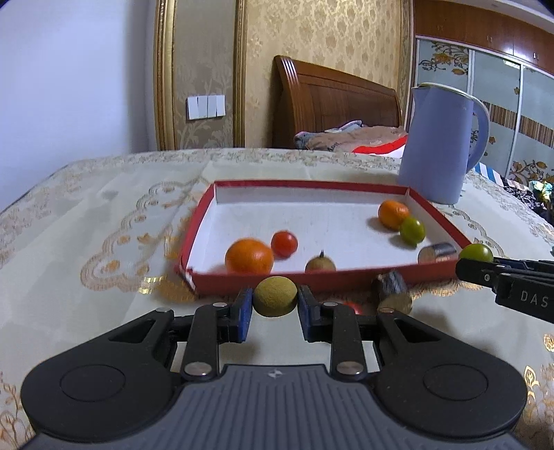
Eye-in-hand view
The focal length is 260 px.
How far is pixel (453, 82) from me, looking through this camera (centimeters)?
Roughly 240.8 centimeters.
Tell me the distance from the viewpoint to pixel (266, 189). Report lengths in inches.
Roughly 14.5 inches.
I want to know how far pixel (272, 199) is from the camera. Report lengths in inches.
Roughly 14.8 inches.
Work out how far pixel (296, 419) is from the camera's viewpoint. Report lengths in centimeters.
Roughly 4.4 centimeters.
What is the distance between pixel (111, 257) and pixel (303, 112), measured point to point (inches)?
Roughly 47.4 inches.
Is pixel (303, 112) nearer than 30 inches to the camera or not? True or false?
False.
